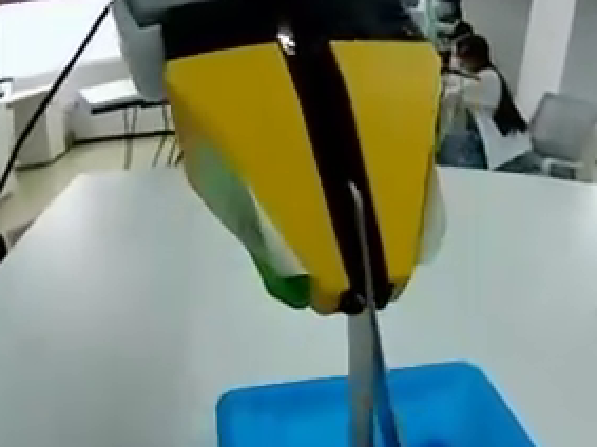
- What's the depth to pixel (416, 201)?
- about 7.3 centimeters
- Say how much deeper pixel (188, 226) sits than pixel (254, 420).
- about 29.4 centimeters
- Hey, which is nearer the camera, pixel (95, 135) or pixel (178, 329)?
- pixel (178, 329)
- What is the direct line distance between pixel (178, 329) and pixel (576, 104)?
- about 251.7 centimeters
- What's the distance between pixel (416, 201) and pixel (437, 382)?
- about 14.9 centimeters
